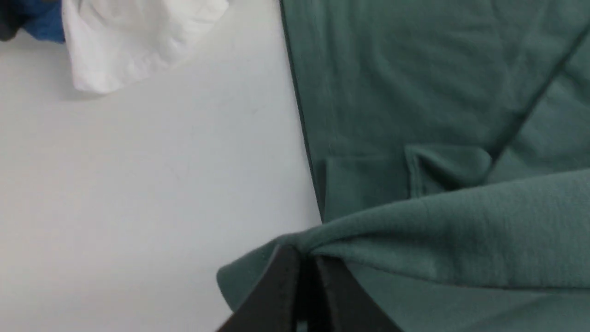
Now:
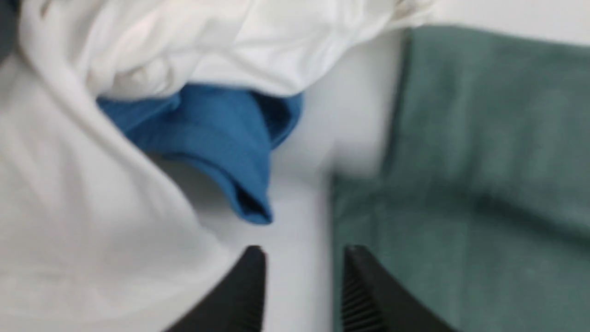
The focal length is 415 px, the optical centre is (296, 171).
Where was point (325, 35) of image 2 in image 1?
out of view
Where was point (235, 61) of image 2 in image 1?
out of view
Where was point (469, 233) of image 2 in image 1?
out of view
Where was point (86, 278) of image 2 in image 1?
[162, 26]
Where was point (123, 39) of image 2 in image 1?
out of view
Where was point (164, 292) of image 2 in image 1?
[200, 22]
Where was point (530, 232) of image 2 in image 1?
out of view
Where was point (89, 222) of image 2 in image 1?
out of view
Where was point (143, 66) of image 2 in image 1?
out of view
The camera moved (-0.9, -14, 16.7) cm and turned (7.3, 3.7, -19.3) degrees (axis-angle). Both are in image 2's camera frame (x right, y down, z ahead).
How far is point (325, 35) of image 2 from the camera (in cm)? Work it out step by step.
Match in image 1: out of view, so can't triangulate
Depth by eye ≈ 15.9 cm
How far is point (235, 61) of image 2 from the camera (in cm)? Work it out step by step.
Match in image 1: out of view, so can't triangulate
Depth by eye ≈ 14.5 cm
